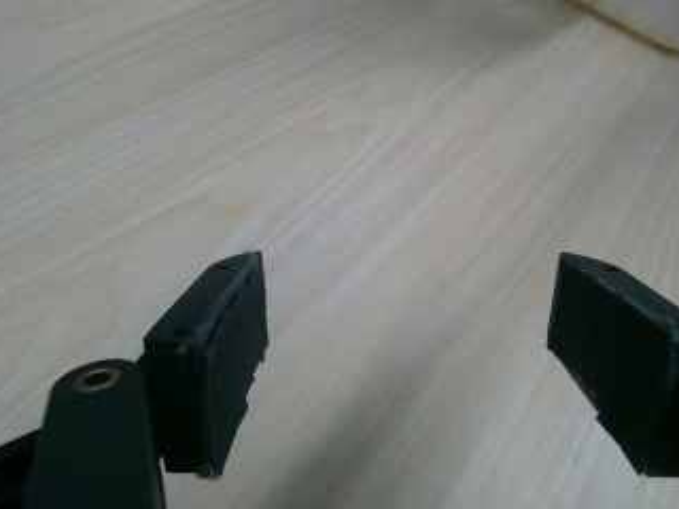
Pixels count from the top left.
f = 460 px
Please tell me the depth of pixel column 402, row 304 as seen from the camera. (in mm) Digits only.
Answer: 178
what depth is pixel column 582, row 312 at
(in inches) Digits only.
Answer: 3.5
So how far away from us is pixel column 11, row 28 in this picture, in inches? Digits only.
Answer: 9.7
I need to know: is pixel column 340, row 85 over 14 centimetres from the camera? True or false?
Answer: true
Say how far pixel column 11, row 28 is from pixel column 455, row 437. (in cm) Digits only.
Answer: 28.9
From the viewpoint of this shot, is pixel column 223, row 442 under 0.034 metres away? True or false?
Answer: false
